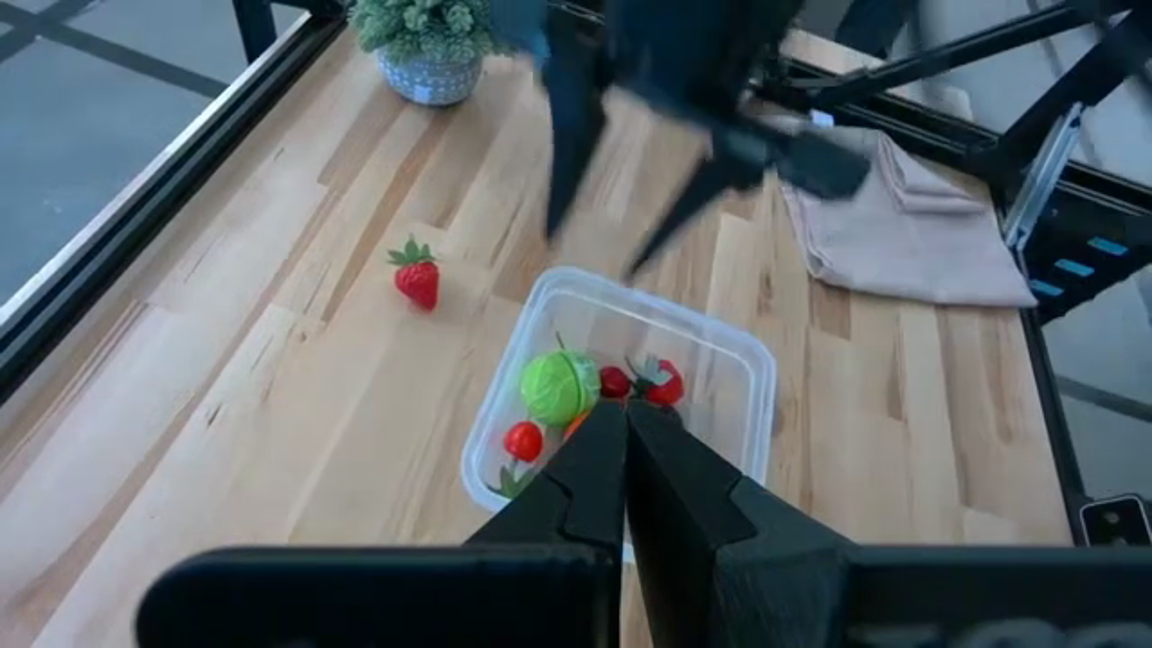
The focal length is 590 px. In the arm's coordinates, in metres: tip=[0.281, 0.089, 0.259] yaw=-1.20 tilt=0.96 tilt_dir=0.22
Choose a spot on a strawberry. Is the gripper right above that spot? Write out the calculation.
Strawberry: at (420, 279)
Spot straight below the gripper: (503, 624)
Error right in the image ~ -0.079 m
Error up in the image ~ 0.226 m
Image right, in the arm's axes = (cos(yaw), sin(yaw)) = (cos(-1.20), sin(-1.20)) = (0.362, -0.932)
Image up, in the arm's axes = (-sin(yaw), cos(yaw)) = (0.932, 0.362)
Move = error right * image right + error up * image up = -0.079 * (0.362, -0.932) + 0.226 * (0.932, 0.362) = (0.182, 0.155) m
Goal = tip + move = (0.281, 0.089) + (0.182, 0.155) = (0.463, 0.244) m
Length of the move = sqrt(0.182**2 + 0.155**2) = 0.239 m
Lined up (within 0.02 m)? 0.239 >= 0.02, so no
